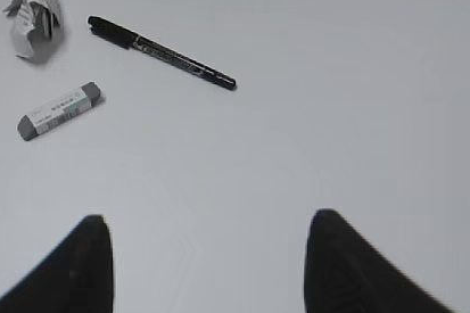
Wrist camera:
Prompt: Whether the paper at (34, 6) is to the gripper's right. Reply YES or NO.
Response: NO

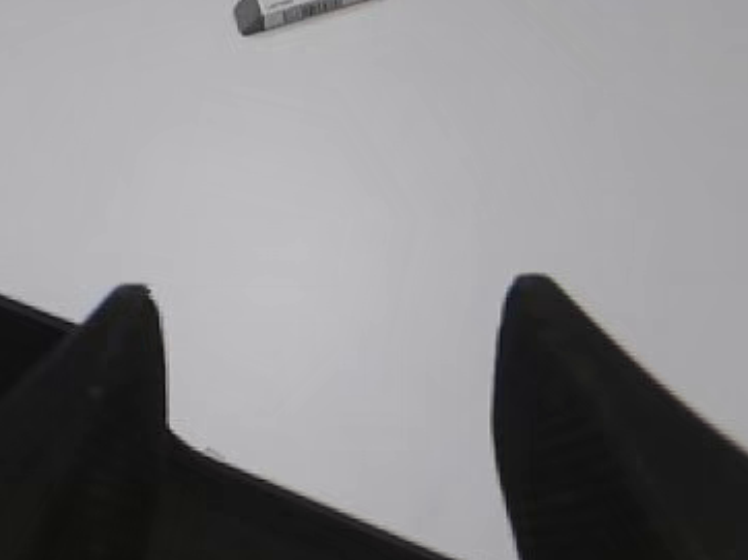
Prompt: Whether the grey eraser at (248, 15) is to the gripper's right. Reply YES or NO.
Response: NO

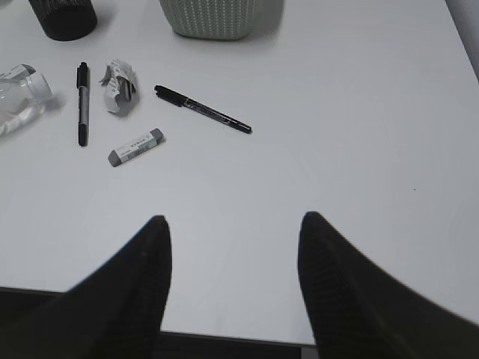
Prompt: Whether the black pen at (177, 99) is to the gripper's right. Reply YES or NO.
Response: NO

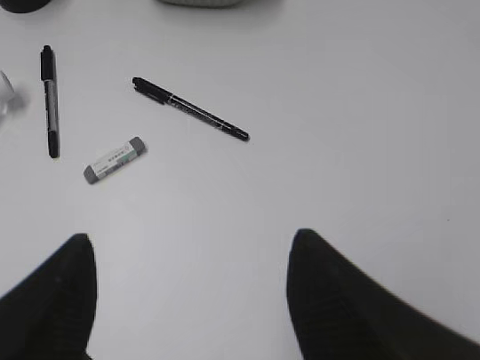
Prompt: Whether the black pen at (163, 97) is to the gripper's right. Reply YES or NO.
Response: NO

